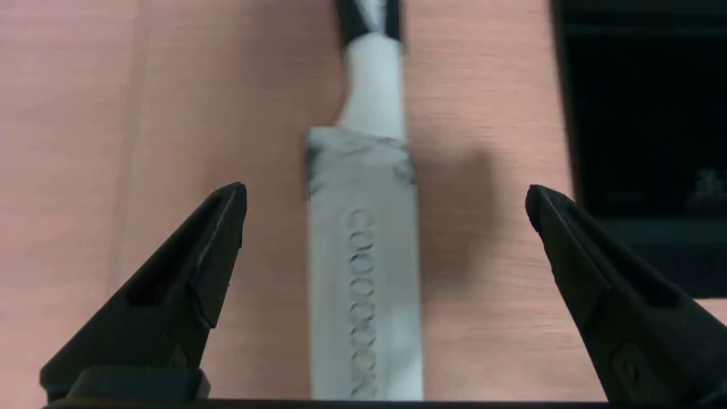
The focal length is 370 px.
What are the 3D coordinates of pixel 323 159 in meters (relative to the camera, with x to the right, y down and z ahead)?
(-0.018, -0.022, 0.178)

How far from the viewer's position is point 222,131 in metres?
0.19

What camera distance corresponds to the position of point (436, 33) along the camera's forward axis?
0.715 feet

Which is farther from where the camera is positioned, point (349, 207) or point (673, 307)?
point (349, 207)

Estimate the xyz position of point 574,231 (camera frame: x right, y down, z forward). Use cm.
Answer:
(6.2, 0.8, 10.7)

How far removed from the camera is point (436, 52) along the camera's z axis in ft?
0.70

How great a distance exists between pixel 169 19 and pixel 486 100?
0.18m

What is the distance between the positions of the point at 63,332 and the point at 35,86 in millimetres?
128

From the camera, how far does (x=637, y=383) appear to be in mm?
79

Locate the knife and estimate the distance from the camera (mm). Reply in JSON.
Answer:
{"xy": [358, 267], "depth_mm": 167}

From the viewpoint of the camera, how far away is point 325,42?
21.1cm

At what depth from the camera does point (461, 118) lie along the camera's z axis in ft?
0.67

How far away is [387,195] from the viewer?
177 millimetres

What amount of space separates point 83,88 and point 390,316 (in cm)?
19.7

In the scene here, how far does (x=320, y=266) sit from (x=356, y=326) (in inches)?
1.20

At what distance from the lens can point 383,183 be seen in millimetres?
178
